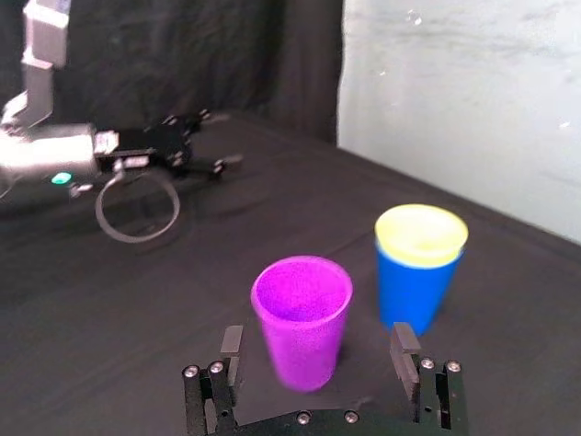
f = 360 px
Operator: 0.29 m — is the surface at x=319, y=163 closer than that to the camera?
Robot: No.
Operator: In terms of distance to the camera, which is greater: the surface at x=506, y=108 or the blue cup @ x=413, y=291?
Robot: My answer is the surface at x=506, y=108.
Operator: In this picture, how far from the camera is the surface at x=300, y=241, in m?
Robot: I'd estimate 0.418 m.
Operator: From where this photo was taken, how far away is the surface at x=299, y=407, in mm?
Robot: Maybe 249 mm.
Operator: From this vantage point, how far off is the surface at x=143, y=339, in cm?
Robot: 30.5 cm or so.
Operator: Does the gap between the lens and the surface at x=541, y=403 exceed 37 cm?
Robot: No.
